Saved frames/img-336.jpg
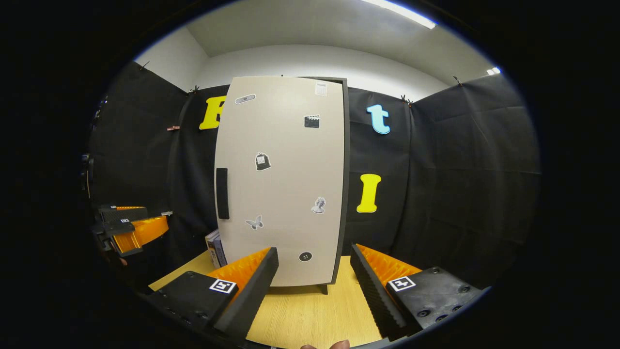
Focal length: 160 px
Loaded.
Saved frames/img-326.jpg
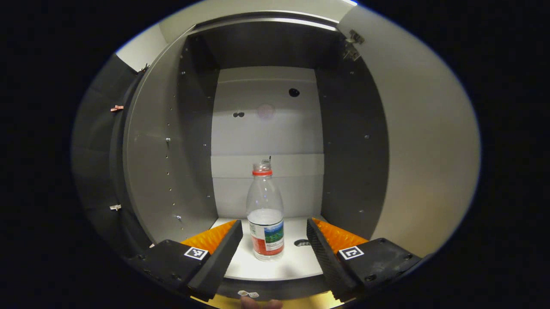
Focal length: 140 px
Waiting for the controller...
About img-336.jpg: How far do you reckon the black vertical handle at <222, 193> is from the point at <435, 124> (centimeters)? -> About 127.0 centimetres.
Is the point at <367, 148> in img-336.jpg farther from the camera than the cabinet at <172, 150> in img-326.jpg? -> Yes.
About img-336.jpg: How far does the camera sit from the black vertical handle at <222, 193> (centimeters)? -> About 35.5 centimetres.
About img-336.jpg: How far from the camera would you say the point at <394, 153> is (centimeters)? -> About 108.0 centimetres.
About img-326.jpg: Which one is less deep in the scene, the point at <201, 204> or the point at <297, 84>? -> The point at <201, 204>.
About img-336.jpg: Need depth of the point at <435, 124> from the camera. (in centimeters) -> About 77.4 centimetres.
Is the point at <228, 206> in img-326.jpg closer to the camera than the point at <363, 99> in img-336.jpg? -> Yes.
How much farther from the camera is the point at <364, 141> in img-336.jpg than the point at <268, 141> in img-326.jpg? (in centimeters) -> 65.1 centimetres.
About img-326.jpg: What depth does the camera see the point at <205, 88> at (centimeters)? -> About 31.9 centimetres.
